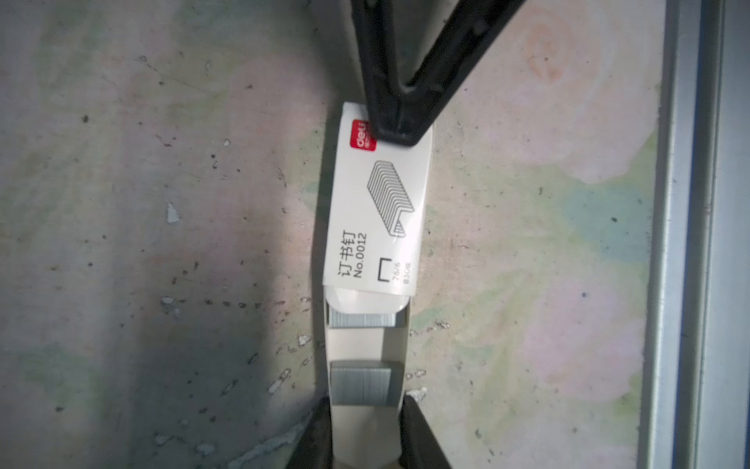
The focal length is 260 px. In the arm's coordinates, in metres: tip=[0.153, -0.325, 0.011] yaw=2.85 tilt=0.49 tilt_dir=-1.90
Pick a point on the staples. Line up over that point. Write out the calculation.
Staples: pixel (360, 385)
Spot straight below the gripper: (362, 408)
Offset right in the picture ≈ 0.000 m
Offset up in the picture ≈ 0.011 m
Picture right, in the arm's axes = (cos(yaw), sin(yaw)) = (cos(2.85), sin(2.85)) = (-0.958, 0.287)
Picture up, in the arm's axes = (-sin(yaw), cos(yaw)) = (-0.287, -0.958)
Move = offset right × picture right + offset up × picture up = 0.000 × (-0.958, 0.287) + 0.011 × (-0.287, -0.958) = (-0.003, -0.011) m
Goal = tip + move = (0.153, -0.325) + (-0.003, -0.011) = (0.150, -0.336) m
Length of the move = √((-0.003)² + (-0.011)²) = 0.011 m
Already lined up (within 0.02 m)? 0.011 < 0.02, so yes
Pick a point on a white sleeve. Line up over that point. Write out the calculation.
White sleeve: pixel (377, 204)
Spot straight below the gripper: (362, 408)
Offset right in the picture ≈ 0.005 m
Offset up in the picture ≈ 0.065 m
Picture right, in the arm's axes = (cos(yaw), sin(yaw)) = (cos(2.85), sin(2.85)) = (-0.958, 0.287)
Picture up, in the arm's axes = (-sin(yaw), cos(yaw)) = (-0.287, -0.958)
Move = offset right × picture right + offset up × picture up = 0.005 × (-0.958, 0.287) + 0.065 × (-0.287, -0.958) = (-0.023, -0.061) m
Goal = tip + move = (0.153, -0.325) + (-0.023, -0.061) = (0.130, -0.386) m
Length of the move = √((-0.023)² + (-0.061)²) = 0.065 m
Already lined up (within 0.02 m)? 0.065 ≥ 0.02, so no
